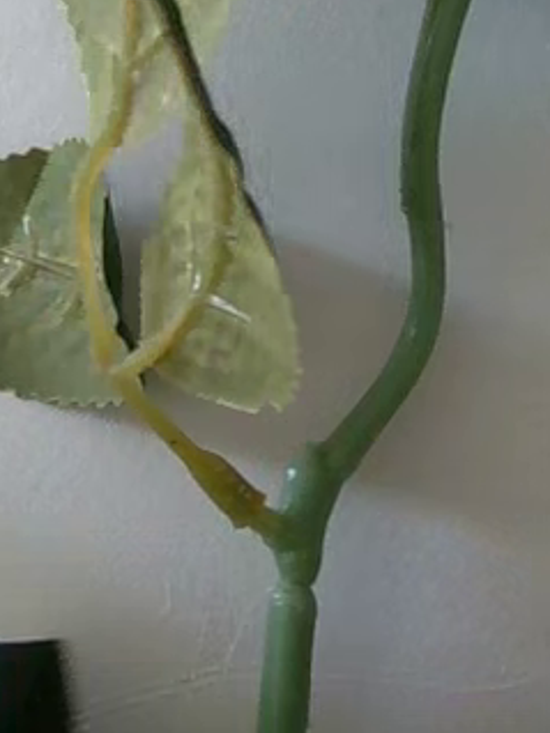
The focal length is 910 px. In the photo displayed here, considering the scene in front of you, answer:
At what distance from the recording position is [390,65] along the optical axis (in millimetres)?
124

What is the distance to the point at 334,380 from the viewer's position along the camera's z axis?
0.391 feet

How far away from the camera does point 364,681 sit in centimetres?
11.4

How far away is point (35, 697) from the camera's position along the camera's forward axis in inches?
4.36

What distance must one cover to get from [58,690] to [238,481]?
3.1 cm

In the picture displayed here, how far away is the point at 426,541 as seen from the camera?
116 mm

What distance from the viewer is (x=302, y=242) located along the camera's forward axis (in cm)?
12.2

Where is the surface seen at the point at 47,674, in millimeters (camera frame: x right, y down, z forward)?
(-27, 36, 116)

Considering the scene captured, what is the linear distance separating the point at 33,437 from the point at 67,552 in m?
0.015

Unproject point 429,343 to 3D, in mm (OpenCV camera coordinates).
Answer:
(20, -3, 118)

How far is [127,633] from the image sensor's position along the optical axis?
0.117m

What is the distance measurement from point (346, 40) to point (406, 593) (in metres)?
0.076

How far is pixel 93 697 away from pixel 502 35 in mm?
103

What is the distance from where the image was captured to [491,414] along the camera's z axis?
0.117 metres

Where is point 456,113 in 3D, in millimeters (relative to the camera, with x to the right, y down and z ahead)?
(26, -36, 123)

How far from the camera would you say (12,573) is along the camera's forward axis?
0.119 metres

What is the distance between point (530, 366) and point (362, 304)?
0.023 metres

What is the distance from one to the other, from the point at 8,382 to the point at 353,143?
5.6 cm
